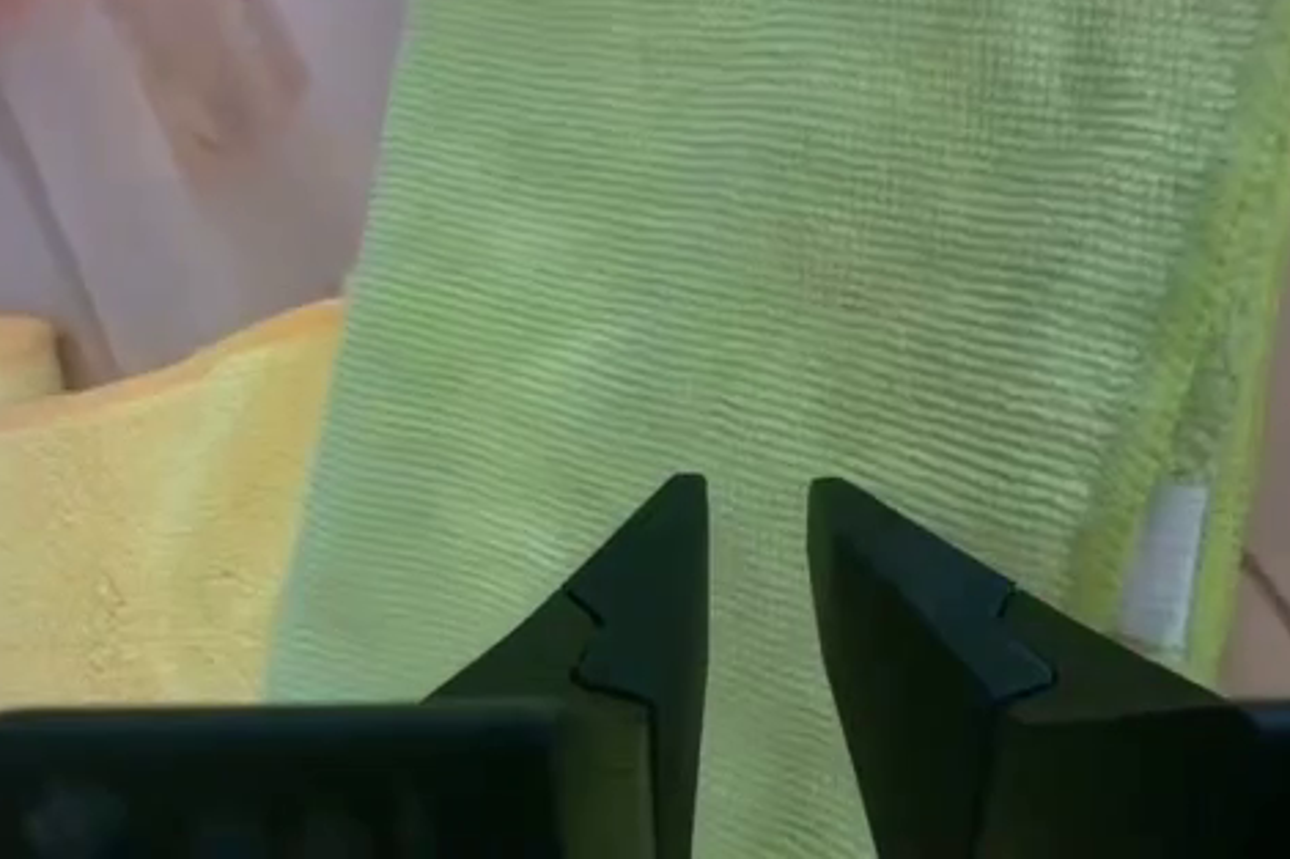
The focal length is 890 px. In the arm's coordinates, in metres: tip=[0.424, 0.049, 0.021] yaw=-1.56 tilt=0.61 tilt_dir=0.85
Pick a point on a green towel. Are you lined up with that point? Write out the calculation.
Green towel: at (849, 133)
Spot straight below the gripper: (836, 497)
Error right in the image ≈ 0.003 m
Error up in the image ≈ 0.053 m
Image right, in the arm's axes = (cos(yaw), sin(yaw)) = (cos(-1.56), sin(-1.56)) = (0.011, -1.000)
Image up, in the arm's axes = (-sin(yaw), cos(yaw)) = (1.000, 0.011)
Move = error right × image right + error up × image up = 0.003 × (0.011, -1.000) + 0.053 × (1.000, 0.011) = (0.053, -0.002) m
Goal = tip + move = (0.424, 0.049) + (0.053, -0.002) = (0.477, 0.047) m
Length of the move = √(0.053² + (-0.002)²) = 0.053 m
Lined up (within 0.02 m)? 0.053 ≥ 0.02, so no
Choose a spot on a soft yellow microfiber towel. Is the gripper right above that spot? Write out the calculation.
Soft yellow microfiber towel: at (80, 514)
Spot straight below the gripper: (836, 497)
Error right in the image ≈ -0.174 m
Error up in the image ≈ -0.013 m
Image right, in the arm's axes = (cos(yaw), sin(yaw)) = (cos(-1.56), sin(-1.56)) = (0.011, -1.000)
Image up, in the arm's axes = (-sin(yaw), cos(yaw)) = (1.000, 0.011)
Move = error right × image right + error up × image up = -0.174 × (0.011, -1.000) + (-0.013) × (1.000, 0.011) = (-0.015, 0.174) m
Goal = tip + move = (0.424, 0.049) + (-0.015, 0.174) = (0.409, 0.223) m
Length of the move = √((-0.015)² + 0.174²) = 0.175 m
Lined up (within 0.02 m)? 0.175 ≥ 0.02, so no
